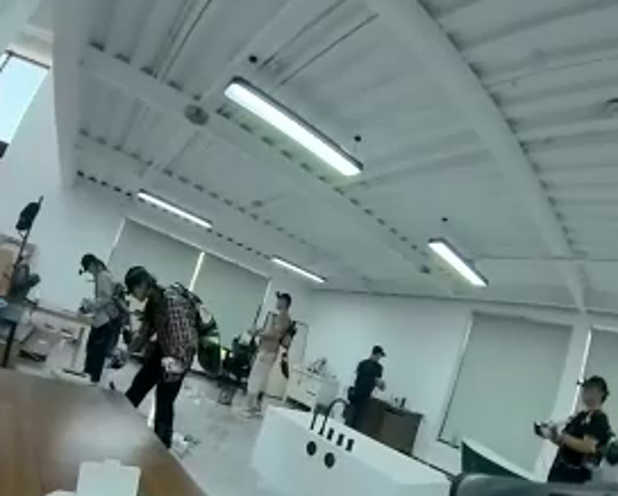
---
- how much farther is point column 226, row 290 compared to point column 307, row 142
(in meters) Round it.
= 2.6
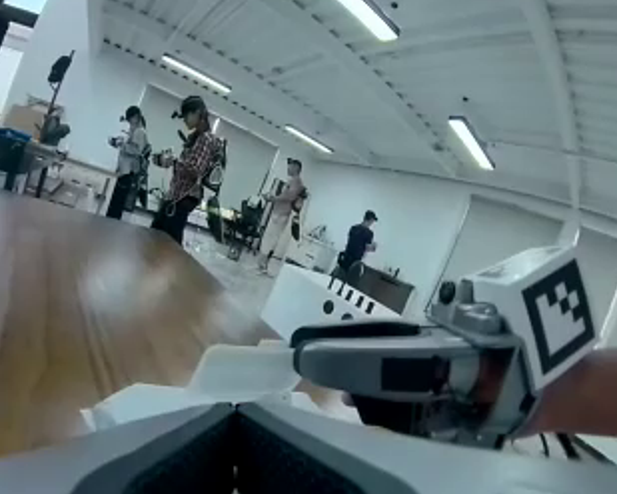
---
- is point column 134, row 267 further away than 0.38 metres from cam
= Yes.
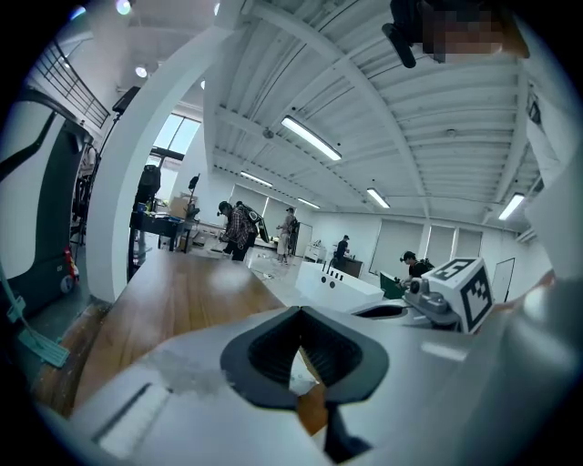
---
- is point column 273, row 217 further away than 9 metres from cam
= No.
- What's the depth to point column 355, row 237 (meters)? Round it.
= 4.7
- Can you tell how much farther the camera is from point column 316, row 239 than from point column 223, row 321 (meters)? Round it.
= 5.0
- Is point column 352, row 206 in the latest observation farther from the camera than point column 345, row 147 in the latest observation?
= Yes.
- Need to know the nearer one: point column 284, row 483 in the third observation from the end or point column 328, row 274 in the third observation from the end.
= point column 284, row 483 in the third observation from the end
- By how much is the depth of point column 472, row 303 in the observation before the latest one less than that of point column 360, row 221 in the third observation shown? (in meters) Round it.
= 4.5
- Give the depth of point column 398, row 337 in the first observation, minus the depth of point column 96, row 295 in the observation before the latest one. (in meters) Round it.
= 4.7
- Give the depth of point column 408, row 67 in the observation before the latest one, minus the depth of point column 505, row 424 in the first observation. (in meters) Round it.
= -1.0
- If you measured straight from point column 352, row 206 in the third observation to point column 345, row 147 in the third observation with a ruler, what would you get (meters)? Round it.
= 3.2
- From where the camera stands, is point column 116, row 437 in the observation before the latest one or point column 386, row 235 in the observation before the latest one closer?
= point column 116, row 437 in the observation before the latest one
